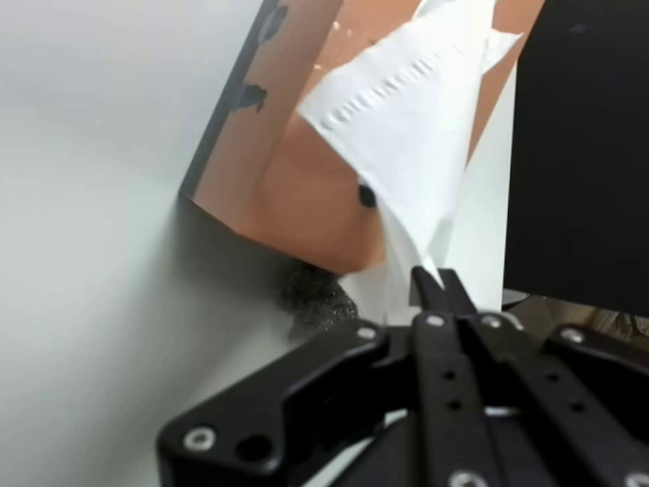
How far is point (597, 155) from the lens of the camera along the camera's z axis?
0.631m

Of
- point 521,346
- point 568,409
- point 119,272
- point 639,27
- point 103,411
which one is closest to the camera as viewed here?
point 568,409

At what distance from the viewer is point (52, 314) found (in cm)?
31.8

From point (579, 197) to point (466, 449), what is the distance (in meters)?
0.655

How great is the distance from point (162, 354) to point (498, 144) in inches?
15.53

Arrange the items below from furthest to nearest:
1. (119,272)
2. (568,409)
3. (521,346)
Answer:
1. (119,272)
2. (521,346)
3. (568,409)

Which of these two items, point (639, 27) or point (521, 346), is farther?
point (639, 27)

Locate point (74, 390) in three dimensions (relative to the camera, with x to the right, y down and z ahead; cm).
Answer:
(-16.8, 9.9, 34.1)

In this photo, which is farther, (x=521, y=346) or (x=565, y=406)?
(x=521, y=346)

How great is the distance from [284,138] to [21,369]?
0.227 m

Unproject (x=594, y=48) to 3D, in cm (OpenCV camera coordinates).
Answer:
(34.5, -25.0, 62.1)

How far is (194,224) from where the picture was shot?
353mm

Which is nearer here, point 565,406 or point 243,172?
point 565,406

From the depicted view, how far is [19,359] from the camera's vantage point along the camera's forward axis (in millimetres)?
315

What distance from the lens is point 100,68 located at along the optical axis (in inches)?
11.42

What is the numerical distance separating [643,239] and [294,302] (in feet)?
1.597

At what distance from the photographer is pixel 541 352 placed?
108 mm

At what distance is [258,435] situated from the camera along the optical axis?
0.289ft

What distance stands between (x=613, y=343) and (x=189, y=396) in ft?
1.128

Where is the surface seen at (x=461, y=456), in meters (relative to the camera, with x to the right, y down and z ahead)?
(0.020, 0.032, 0.073)

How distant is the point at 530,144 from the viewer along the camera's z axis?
2.125 ft

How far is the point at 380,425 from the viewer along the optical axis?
0.123m

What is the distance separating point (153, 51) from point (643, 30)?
60.5 centimetres
